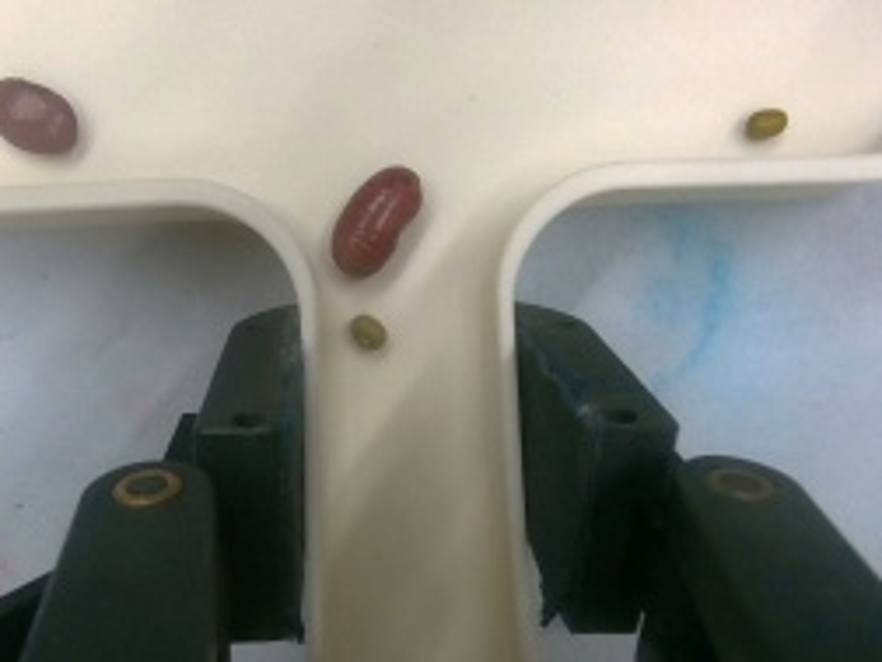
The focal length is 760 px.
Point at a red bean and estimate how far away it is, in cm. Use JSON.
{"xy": [376, 222], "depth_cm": 9.6}
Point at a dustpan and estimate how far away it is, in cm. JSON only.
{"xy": [393, 562], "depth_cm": 10.0}
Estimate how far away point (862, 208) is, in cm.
10.6
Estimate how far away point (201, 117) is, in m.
0.102
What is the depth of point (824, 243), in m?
0.107
